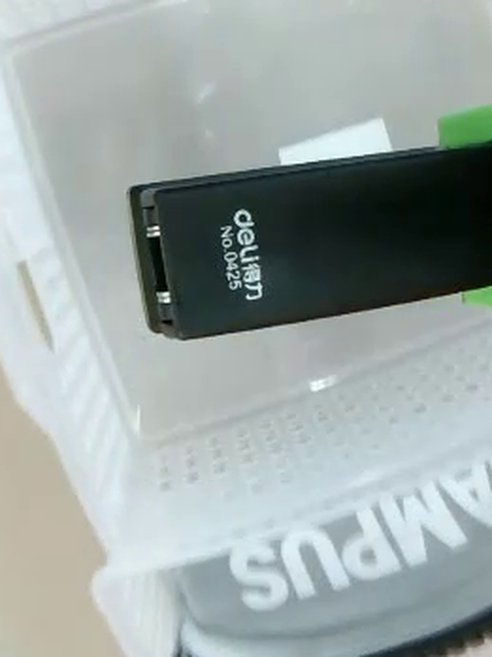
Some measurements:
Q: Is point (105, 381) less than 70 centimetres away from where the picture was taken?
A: yes
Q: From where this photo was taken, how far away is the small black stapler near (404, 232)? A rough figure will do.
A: 12 centimetres
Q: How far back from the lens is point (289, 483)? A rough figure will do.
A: 26 centimetres
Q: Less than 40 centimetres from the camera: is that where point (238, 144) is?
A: yes
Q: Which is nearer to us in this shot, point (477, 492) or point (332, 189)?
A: point (332, 189)
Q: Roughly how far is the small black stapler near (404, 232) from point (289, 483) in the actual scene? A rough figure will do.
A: 17 centimetres
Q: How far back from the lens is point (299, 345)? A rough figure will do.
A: 31 centimetres
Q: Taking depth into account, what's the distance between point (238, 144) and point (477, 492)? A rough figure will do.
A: 19 centimetres
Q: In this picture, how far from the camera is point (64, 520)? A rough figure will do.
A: 32 centimetres
